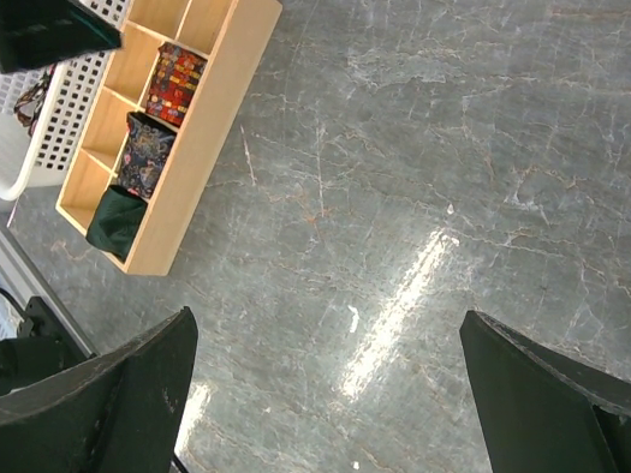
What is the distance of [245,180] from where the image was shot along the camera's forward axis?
1.585ft

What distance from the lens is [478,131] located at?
14.17 inches

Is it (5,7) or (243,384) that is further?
(243,384)

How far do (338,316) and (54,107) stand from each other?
14.64 inches

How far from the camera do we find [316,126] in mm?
442

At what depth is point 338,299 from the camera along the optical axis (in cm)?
41.1

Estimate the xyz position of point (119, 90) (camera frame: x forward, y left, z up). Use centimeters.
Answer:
(55.0, 22.3, 16.6)

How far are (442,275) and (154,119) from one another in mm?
322

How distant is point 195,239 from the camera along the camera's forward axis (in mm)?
514

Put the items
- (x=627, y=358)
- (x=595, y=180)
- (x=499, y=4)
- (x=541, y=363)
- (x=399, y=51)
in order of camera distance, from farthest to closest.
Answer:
1. (x=399, y=51)
2. (x=499, y=4)
3. (x=595, y=180)
4. (x=627, y=358)
5. (x=541, y=363)

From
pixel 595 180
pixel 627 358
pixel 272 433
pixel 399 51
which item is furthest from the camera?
pixel 272 433

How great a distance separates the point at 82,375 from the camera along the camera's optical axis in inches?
3.75

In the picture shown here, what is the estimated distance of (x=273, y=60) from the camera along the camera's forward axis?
47.9 centimetres

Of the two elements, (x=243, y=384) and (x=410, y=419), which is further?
(x=243, y=384)

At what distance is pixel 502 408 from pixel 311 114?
37.3 centimetres

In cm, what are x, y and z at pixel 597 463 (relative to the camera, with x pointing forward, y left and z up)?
(7.0, -4.5, -3.6)

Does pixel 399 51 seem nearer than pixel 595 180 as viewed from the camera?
No

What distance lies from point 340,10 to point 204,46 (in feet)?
0.54

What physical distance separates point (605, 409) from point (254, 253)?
1.351 ft

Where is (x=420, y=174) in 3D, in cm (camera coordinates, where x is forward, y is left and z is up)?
(38.2, -8.5, 5.0)

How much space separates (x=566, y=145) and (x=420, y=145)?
0.11 m

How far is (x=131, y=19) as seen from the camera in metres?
0.53

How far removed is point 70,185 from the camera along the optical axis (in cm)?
56.4
